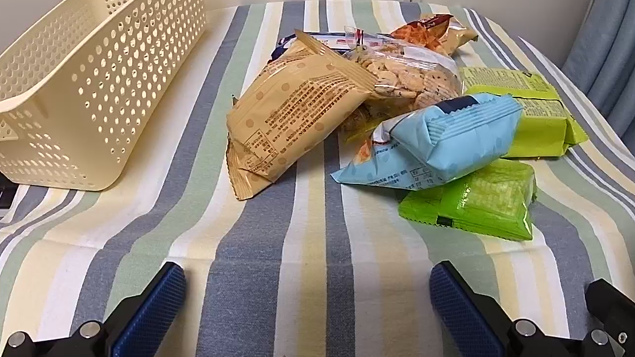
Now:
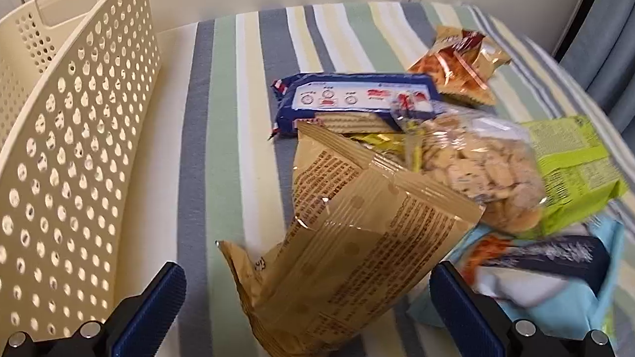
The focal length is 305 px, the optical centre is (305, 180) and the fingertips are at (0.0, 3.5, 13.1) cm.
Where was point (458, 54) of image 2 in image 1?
[422, 26]
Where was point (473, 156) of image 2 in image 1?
[392, 68]
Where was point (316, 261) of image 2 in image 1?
[265, 91]
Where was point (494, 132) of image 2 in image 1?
[419, 57]
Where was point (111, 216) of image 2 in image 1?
[145, 104]
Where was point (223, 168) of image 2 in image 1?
[233, 84]
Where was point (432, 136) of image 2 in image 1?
[368, 53]
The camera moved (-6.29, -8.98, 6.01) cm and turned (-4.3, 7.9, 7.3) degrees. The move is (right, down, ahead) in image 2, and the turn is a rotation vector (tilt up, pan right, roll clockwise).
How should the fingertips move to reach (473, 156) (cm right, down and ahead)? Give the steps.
In image 1: (392, 68)
Lens distortion: too large to triangulate
Depth ≈ 13.7 cm
Right of the camera ≈ 8.5 cm
Down from the camera ≈ -1.2 cm
From the fingertips = (right, down, depth) − fingertips = (8.5, -1.2, 13.7) − (0.0, 3.5, 13.1) = (8.5, -4.7, 0.6) cm
Between the fingers? no
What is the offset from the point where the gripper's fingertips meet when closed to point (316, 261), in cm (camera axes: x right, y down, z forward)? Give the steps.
In image 1: (265, 91)
Lens distortion: small
With the camera's turn undone = (265, 91) rotated by (4.3, -7.9, -7.3) degrees = (206, 71)
Disparity in y = 71 − 261 = -190 px
Pixels from centre = 71 − 180 = -109 px
Depth = (focal length × move down − pixels from centre × move ahead) ÷ disparity = (305 × (-8.98) − (-109) × 6.01) ÷ (-190) = (-2738.9 − (-655.09)) ÷ (-190) = -2083.81 ÷ (-190) = 11.0 cm
Right of the camera = (x − centre x) × depth ÷ focal length = (316 − 305) × 11.0 ÷ 305 = 0.4 cm
Down from the camera = (y − centre y) × depth ÷ focal length = (261 − 180) × 11.0 ÷ 305 = 2.9 cm
From the fingertips = (right, down, depth) − fingertips = (0.4, 2.9, 11.0) − (0.0, 3.5, 13.1) = (0.4, -0.6, -2.1) cm
Between the fingers? maybe
